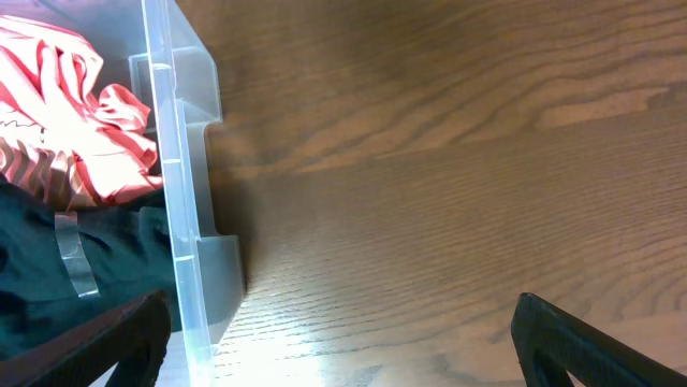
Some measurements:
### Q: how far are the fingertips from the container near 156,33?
It's 18.0 cm.

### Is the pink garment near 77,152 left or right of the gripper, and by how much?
For the pink garment near 77,152: 19.5 cm to the left.

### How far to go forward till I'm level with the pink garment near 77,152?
17.1 cm.

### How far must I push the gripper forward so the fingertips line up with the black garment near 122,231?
Estimated 12.9 cm.

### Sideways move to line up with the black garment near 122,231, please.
Probably 14.8 cm to the left.

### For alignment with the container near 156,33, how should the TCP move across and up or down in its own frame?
To line the gripper up with the container near 156,33 in its own frame, it should move 10.0 cm to the left and 7.1 cm up.

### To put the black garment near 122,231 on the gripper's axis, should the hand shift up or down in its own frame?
In gripper coordinates, pointing straight at the black garment near 122,231 requires the gripper to move down.

